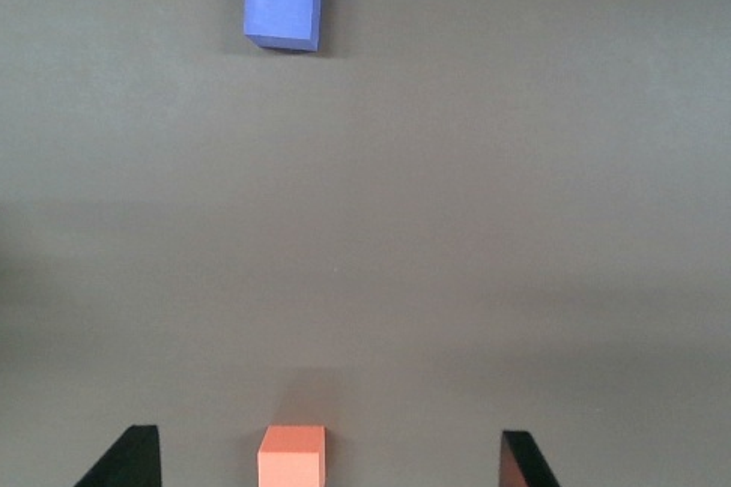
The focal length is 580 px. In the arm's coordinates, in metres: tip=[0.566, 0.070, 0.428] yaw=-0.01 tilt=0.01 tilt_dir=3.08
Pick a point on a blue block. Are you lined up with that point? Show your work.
Blue block: pixel (282, 8)
Going straight down, the gripper lands at: (364, 239)
Error right in the picture ≈ -0.067 m
Error up in the picture ≈ 0.210 m
Picture right, in the arm's axes = (cos(yaw), sin(yaw)) = (cos(-0.01), sin(-0.01)) = (1.000, -0.010)
Picture up, in the arm's axes = (-sin(yaw), cos(yaw)) = (0.010, 1.000)
Move = error right × picture right + error up × picture up = -0.067 × (1.000, -0.010) + 0.210 × (0.010, 1.000) = (-0.065, 0.211) m
New position = tip + move = (0.566, 0.070) + (-0.065, 0.211) = (0.501, 0.281) m
Distance to move = √((-0.065)² + 0.211²) = 0.221 m
Lined up (within 0.02 m)? 0.221 ≥ 0.02, so no
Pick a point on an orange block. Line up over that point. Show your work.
Orange block: pixel (291, 459)
Going straight down, the gripper lands at: (364, 239)
Error right in the picture ≈ -0.073 m
Error up in the picture ≈ -0.211 m
Picture right, in the arm's axes = (cos(yaw), sin(yaw)) = (cos(-0.01), sin(-0.01)) = (1.000, -0.010)
Picture up, in the arm's axes = (-sin(yaw), cos(yaw)) = (0.010, 1.000)
Move = error right × picture right + error up × picture up = -0.073 × (1.000, -0.010) + (-0.211) × (0.010, 1.000) = (-0.075, -0.210) m
New position = tip + move = (0.566, 0.070) + (-0.075, -0.210) = (0.491, -0.140) m
Distance to move = √((-0.075)² + (-0.210)²) = 0.223 m
Lined up to begin with (within 0.02 m)? 0.223 ≥ 0.02, so no
